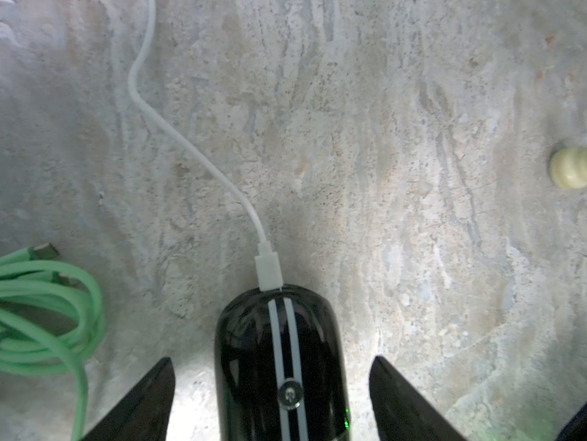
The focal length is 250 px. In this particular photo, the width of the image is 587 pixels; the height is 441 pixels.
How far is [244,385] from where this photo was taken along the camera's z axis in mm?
90

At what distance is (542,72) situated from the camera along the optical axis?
184 mm

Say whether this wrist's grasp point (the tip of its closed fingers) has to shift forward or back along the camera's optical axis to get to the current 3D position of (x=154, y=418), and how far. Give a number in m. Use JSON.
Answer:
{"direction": "back", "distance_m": 0.021}

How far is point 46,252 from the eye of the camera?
0.327 feet

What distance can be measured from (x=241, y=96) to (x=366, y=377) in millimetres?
157

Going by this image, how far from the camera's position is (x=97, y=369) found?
10.4 cm

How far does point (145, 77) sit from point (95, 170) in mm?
48

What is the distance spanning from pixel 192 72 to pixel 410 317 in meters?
0.172

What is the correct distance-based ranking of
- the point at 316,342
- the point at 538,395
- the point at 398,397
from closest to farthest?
the point at 398,397
the point at 316,342
the point at 538,395

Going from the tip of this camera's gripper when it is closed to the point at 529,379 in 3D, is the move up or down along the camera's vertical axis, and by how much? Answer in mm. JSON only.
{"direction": "down", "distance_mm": 43}

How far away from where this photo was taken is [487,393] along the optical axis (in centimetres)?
16.1

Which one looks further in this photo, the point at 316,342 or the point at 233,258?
the point at 233,258

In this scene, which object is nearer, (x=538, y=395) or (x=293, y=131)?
(x=293, y=131)

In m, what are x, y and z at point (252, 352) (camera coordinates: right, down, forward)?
(-0.016, 0.047, 0.091)

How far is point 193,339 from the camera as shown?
11.5cm

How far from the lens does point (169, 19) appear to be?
119 mm

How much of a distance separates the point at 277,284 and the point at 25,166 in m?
0.123

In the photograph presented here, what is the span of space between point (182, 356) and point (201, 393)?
0.065ft

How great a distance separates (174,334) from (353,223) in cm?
10.7

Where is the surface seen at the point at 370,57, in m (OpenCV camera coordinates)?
(0.044, -0.088, 0.149)

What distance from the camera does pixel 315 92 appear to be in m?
0.138

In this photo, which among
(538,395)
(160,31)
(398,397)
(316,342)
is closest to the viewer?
(398,397)

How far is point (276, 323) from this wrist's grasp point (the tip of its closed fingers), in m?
0.015

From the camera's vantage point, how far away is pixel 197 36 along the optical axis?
0.122 meters

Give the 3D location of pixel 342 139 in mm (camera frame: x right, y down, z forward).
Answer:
(27, -42, 142)

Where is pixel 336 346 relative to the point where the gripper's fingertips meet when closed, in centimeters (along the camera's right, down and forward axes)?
(2.6, -0.3, 0.9)

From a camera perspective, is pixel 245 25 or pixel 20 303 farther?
pixel 245 25
